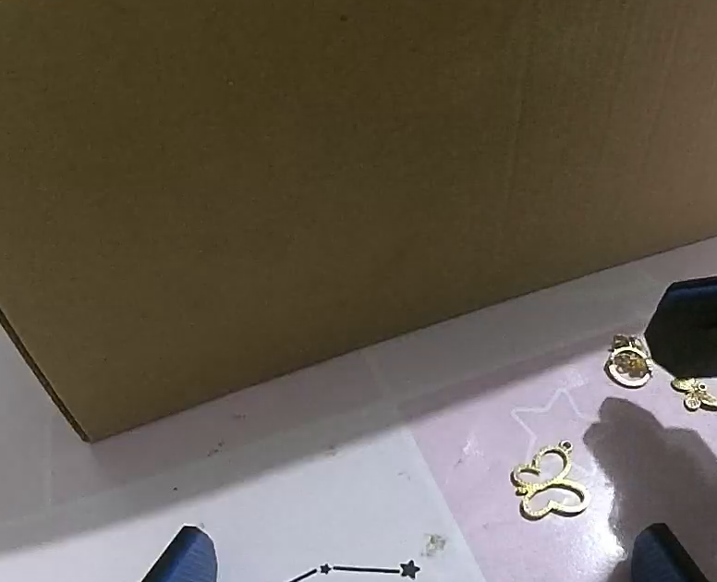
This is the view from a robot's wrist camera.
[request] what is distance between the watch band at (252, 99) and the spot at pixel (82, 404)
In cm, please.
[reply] no watch band in view
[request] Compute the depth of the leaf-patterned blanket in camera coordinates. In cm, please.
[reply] no leaf-patterned blanket in this image
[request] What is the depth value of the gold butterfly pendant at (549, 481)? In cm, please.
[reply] 12
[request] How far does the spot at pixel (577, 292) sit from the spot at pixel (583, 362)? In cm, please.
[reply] 3
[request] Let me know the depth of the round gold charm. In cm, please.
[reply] 15
